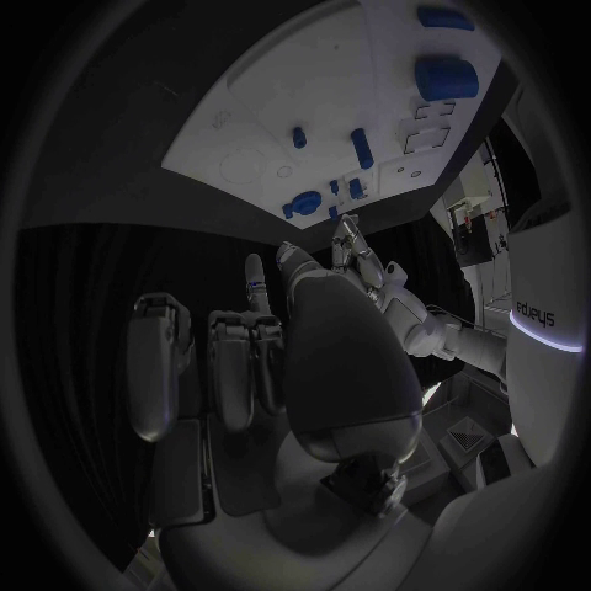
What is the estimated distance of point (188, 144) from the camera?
0.405 ft

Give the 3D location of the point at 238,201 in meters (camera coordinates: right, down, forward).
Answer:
(-0.095, -0.135, 0.265)

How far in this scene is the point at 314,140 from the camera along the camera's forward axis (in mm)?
154

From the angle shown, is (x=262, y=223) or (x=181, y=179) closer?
(x=181, y=179)

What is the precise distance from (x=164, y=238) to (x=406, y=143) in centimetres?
87.6

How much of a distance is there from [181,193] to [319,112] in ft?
0.673

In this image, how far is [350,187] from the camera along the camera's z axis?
255 millimetres

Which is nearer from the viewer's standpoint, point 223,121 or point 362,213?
point 223,121

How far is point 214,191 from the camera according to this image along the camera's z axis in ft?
0.718

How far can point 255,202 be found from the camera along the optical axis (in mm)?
275

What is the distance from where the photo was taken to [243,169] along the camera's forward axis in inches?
7.46

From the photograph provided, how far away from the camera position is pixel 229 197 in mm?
247

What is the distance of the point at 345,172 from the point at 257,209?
6.99 inches

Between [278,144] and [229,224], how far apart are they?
211mm

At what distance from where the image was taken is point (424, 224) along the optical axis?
1.091 metres

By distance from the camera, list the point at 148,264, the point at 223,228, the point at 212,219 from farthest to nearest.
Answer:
the point at 148,264, the point at 223,228, the point at 212,219

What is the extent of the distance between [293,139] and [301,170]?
8.6 cm

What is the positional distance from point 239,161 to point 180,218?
0.155 m

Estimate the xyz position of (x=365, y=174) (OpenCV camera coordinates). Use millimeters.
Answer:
(127, -168, 238)

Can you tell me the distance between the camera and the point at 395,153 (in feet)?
0.639

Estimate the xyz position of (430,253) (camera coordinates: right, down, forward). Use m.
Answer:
(1.187, -0.293, 1.094)

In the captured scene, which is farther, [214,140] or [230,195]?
[230,195]

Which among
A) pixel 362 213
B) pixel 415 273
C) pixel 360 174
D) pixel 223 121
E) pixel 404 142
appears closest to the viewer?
pixel 223 121
